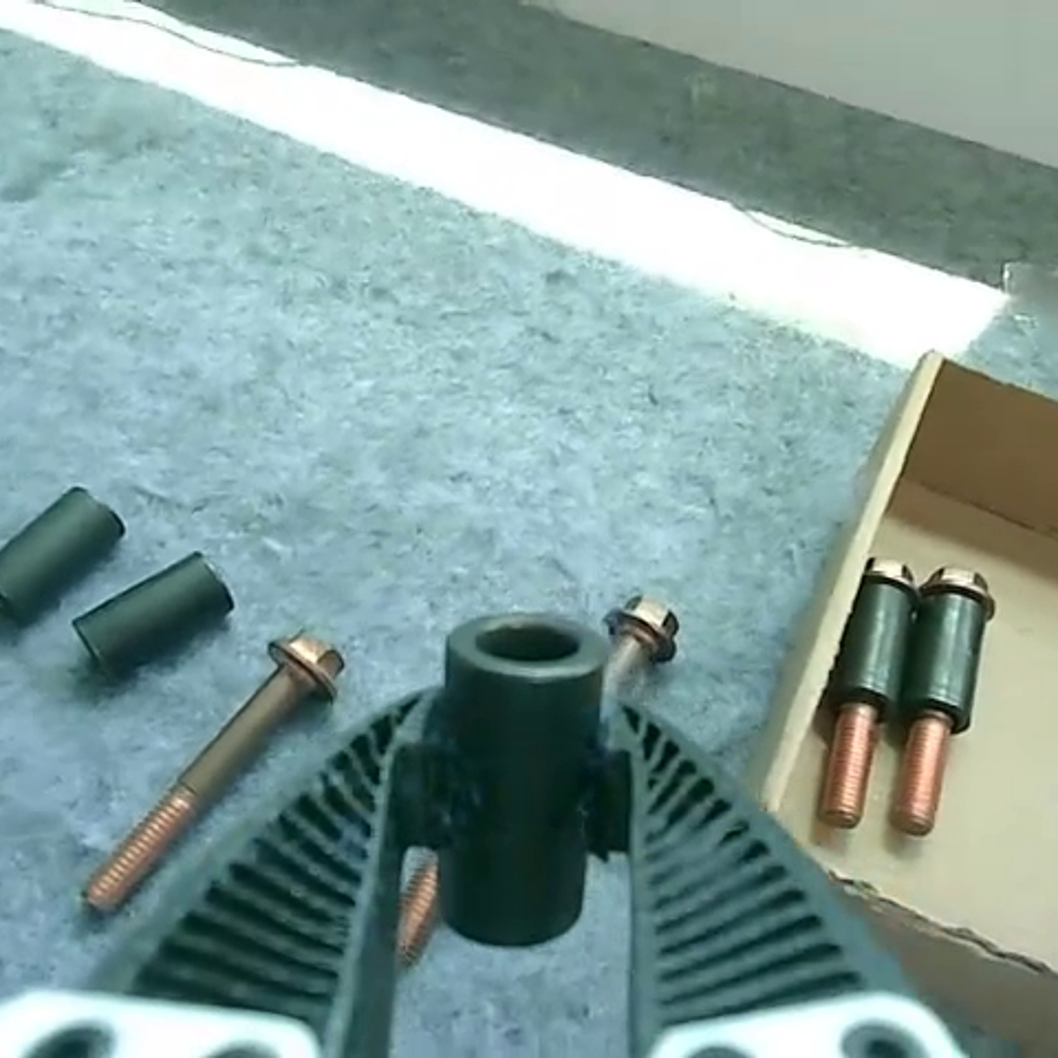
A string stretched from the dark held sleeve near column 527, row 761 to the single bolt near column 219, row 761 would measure 15 cm.
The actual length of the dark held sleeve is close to 4 cm.
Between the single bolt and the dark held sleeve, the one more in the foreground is the dark held sleeve.
